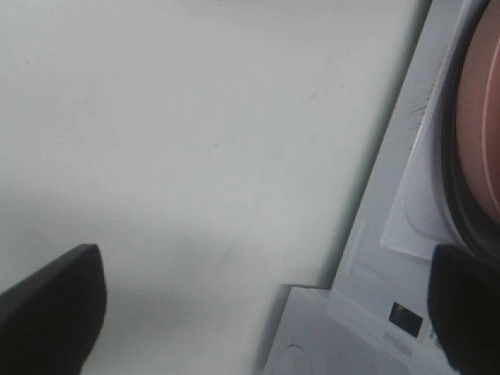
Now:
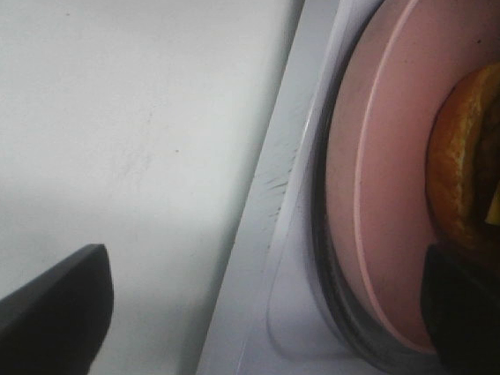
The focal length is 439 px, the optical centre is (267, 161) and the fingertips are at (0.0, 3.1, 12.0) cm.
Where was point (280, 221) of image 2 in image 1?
[420, 132]
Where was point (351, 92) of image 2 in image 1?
[483, 40]
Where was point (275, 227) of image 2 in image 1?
[416, 135]
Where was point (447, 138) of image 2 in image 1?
out of view
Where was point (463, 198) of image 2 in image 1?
out of view
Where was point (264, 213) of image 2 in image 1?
[406, 128]
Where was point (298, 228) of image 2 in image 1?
[429, 142]
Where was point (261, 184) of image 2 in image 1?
[402, 111]
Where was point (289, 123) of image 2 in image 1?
[427, 66]
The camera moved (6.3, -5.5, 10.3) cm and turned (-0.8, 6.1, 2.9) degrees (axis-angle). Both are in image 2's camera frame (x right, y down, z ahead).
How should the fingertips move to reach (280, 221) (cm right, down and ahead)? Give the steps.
Match in image 1: (420, 132)
Lens distortion: small
Without the rotation = (420, 132) rotated by (0.8, -6.1, -2.9) degrees = (368, 120)
Parallax in y = 120 - 221 = -101 px
Pixels from centre = 120 - 161 = -41 px
Depth = (focal length * move down - pixels from centre * move ahead) / parallax = (439 * (-5.5) - (-41) * 10.3) / (-101) = (-2414.5 - (-422.3)) / (-101) = -1992.2 / (-101) = 19.7 cm
Right of the camera = (x - centre x) * depth / focal length = (280 - 267) * 19.7 / 439 = 0.6 cm
Down from the camera = (y - centre y) * depth / focal length = (221 - 161) * 19.7 / 439 = 2.7 cm
From the fingertips = (right, down, depth) - fingertips = (0.6, 2.7, 19.7) - (0.0, 3.1, 12.0) = (0.6, -0.4, 7.7) cm
Between the fingers? no
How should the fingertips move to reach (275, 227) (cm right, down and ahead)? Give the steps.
Match in image 1: (416, 135)
Lens distortion: small
Without the rotation = (416, 135) rotated by (0.8, -6.1, -2.9) degrees = (364, 124)
Parallax in y = 124 - 227 = -103 px
Pixels from centre = 124 - 161 = -37 px
Depth = (focal length * move down - pixels from centre * move ahead) / parallax = (439 * (-5.5) - (-37) * 10.3) / (-103) = (-2414.5 - (-381.1)) / (-103) = -2033.4 / (-103) = 19.7 cm
Right of the camera = (x - centre x) * depth / focal length = (275 - 267) * 19.7 / 439 = 0.4 cm
Down from the camera = (y - centre y) * depth / focal length = (227 - 161) * 19.7 / 439 = 3.0 cm
From the fingertips = (right, down, depth) - fingertips = (0.4, 3.0, 19.7) - (0.0, 3.1, 12.0) = (0.4, -0.1, 7.7) cm
Between the fingers? no
